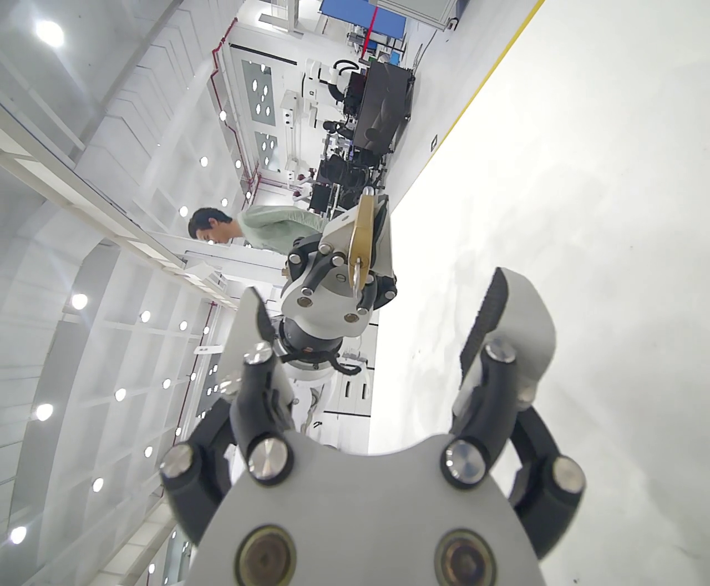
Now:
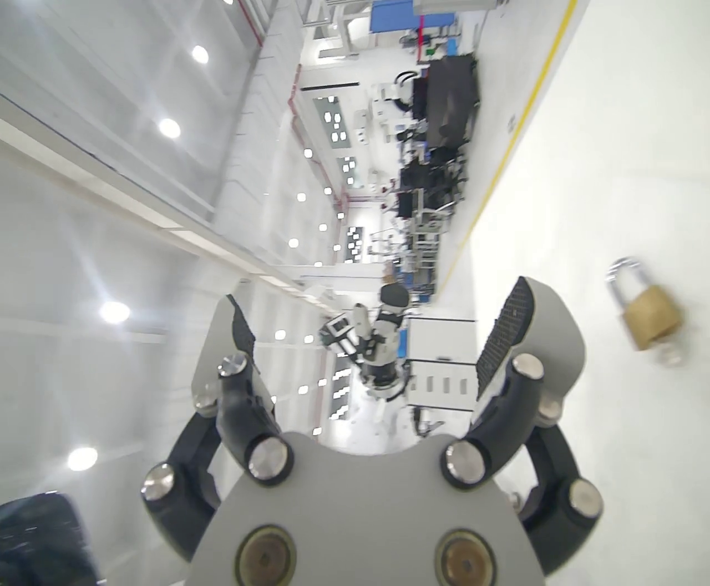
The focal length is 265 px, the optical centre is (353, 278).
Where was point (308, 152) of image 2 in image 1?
[223, 114]
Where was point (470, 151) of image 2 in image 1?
[391, 162]
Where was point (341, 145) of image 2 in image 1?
[263, 120]
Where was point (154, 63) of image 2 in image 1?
out of view
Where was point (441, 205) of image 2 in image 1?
[354, 206]
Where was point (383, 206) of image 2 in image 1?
[296, 194]
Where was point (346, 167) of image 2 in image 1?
[264, 145]
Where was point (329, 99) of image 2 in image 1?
[261, 67]
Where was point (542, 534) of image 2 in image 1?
on the gripper
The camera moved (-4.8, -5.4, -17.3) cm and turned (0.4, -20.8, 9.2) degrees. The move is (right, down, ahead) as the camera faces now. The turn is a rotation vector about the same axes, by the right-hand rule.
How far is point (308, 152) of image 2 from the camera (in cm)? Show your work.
Match in image 1: (223, 114)
Lens distortion: small
With the camera's turn undone = (223, 114) rotated by (-0.4, 20.8, -9.2) degrees = (307, 148)
Shift in y = 148 - 152 = -4 px, too small to triangulate
Estimated depth ≈ 697.4 cm
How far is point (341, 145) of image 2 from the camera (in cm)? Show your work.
Match in image 1: (263, 120)
Lens distortion: small
With the camera's turn undone = (263, 120) rotated by (-0.4, 20.8, -9.2) degrees = (340, 141)
Shift in y = 141 - 145 = -4 px, too small to triangulate
Estimated depth ≈ 716.6 cm
